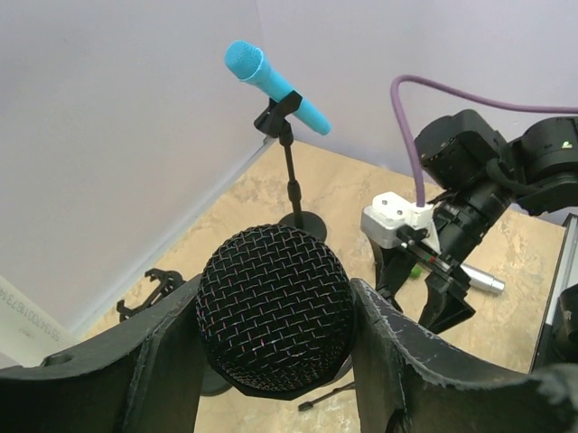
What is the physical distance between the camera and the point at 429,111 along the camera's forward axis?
0.807 metres

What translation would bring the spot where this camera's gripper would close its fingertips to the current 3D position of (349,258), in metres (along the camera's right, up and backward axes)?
(0.125, -0.059, -0.628)

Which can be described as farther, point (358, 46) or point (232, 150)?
point (232, 150)

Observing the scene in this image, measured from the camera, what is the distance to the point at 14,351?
0.637 ft

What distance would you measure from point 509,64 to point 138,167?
69.6 centimetres

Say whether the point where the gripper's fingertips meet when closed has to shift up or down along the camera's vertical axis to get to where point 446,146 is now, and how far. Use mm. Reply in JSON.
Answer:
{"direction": "up", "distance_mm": 90}

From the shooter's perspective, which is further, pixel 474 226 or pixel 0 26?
pixel 0 26

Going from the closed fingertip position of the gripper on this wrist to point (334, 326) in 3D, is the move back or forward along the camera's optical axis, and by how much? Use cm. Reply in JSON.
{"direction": "back", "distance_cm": 3.8}

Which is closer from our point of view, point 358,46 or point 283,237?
point 283,237

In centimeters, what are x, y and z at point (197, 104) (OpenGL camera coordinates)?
(-19.1, 23.5, -81.8)

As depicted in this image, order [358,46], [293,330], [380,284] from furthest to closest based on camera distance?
[358,46] > [380,284] > [293,330]

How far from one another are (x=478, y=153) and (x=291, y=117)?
2.432 feet

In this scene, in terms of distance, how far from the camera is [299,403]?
1.986ft

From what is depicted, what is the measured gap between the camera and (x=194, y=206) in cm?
91.7

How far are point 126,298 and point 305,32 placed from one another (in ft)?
2.199

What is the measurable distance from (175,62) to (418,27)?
455mm

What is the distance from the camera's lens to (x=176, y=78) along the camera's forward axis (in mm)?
750

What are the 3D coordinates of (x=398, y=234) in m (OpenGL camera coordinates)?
(0.096, -0.016, -0.338)

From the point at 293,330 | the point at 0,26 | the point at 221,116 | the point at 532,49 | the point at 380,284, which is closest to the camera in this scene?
the point at 293,330

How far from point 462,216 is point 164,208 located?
0.642 metres

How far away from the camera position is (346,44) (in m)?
0.808

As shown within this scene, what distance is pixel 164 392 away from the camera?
91mm

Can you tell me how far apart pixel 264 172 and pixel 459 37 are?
20.35 inches

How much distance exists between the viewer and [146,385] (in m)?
0.080

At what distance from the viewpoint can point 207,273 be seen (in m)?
0.118

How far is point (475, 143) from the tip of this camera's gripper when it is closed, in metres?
0.281

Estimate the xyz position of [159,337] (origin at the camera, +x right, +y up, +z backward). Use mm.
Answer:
(-29, -27, -88)
